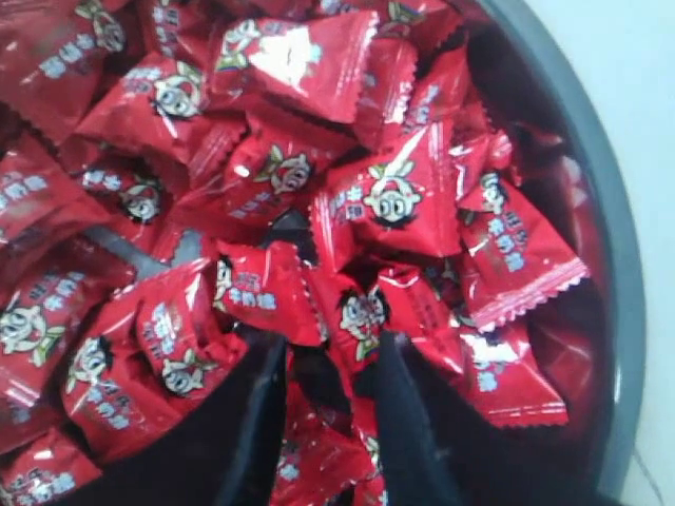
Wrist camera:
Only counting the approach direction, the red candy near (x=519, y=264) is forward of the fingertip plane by 1.7 cm.
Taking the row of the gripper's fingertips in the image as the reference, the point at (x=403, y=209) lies above it.
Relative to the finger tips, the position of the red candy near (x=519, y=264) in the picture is higher.
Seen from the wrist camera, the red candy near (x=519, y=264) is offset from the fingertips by 4.6 cm to the right.
